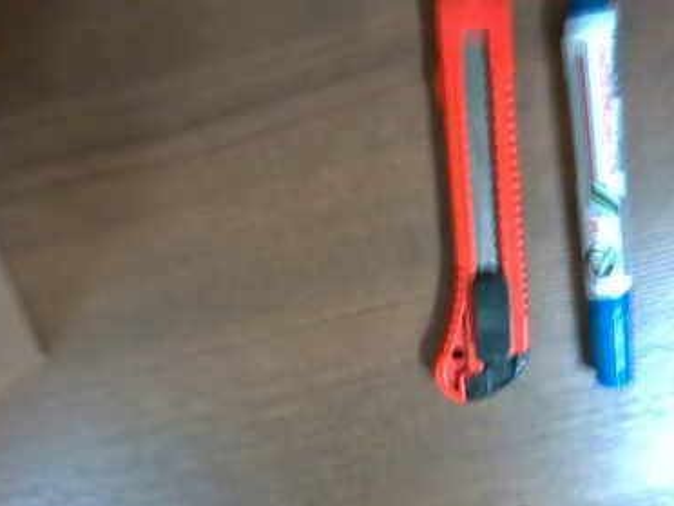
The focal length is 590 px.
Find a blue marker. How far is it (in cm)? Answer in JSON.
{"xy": [606, 256], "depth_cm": 20.9}
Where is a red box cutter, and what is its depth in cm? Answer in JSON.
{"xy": [481, 361], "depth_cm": 22.6}
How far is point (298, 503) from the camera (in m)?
0.259
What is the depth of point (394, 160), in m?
0.210
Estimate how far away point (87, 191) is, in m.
0.212
